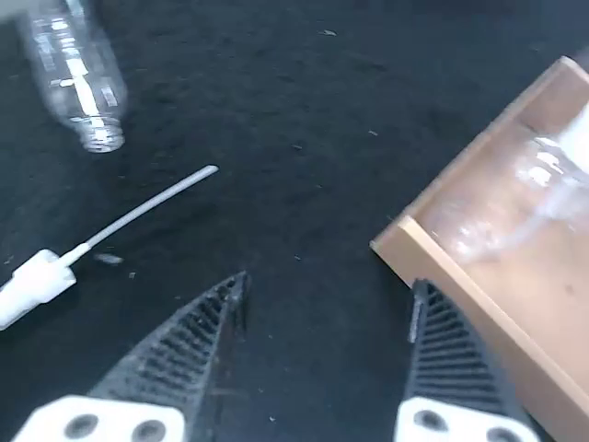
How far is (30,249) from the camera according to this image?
22.4cm

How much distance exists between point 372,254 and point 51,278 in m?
0.171

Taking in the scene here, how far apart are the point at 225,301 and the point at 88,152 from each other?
0.171m

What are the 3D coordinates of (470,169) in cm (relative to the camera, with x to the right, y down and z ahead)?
(11.1, -2.8, 25.8)

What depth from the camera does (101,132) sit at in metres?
0.239

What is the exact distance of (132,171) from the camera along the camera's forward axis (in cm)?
23.9

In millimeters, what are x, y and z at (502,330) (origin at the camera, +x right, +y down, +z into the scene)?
(98, 53, 194)

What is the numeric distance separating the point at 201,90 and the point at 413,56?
140mm

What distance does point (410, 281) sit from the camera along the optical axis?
0.756 ft

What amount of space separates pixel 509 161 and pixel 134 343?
0.243 meters

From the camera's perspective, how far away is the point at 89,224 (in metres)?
0.230

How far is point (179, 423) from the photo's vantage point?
0.073 meters

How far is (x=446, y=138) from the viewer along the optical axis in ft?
0.865

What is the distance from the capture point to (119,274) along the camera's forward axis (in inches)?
8.86

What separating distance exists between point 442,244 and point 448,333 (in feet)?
0.500

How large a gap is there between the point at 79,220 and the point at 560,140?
11.61 inches

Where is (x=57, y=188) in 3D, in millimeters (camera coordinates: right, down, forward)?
(-129, -15, 233)

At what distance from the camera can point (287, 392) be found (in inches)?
8.62
